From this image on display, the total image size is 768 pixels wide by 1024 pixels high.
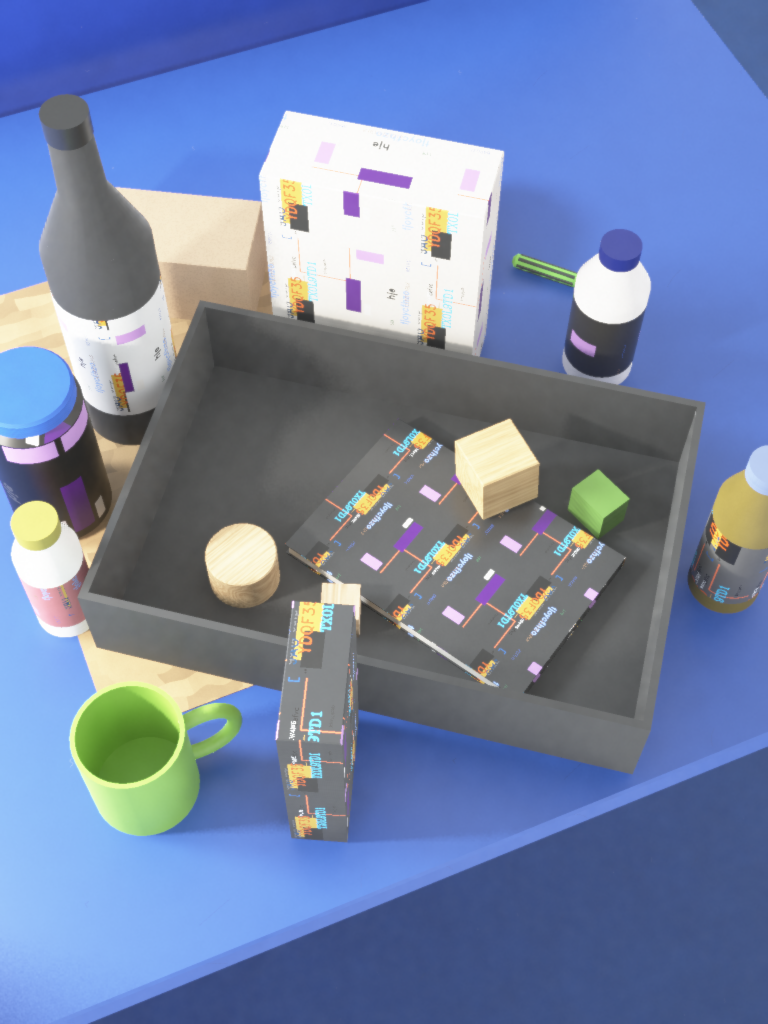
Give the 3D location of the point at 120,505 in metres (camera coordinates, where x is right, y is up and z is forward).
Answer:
(-0.180, 0.004, 0.981)

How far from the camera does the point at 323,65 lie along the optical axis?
1.318 meters

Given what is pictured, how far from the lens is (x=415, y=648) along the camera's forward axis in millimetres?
1005

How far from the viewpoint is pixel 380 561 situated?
1.027m

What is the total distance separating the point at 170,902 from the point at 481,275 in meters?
0.474

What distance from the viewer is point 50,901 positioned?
36.07 inches

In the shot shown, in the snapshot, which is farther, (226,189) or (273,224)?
(226,189)

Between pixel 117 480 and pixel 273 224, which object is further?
pixel 117 480

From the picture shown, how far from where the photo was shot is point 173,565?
3.410 feet

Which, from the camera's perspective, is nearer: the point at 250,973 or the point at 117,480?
the point at 117,480

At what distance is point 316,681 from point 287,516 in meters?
0.268

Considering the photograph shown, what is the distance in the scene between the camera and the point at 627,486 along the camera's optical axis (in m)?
1.076

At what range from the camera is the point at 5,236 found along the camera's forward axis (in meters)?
1.208

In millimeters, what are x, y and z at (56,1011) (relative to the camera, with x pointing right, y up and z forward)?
(-201, -307, 881)

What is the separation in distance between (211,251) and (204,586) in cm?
26.6

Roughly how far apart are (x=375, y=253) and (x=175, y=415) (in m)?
0.191

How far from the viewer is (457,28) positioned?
134.4cm
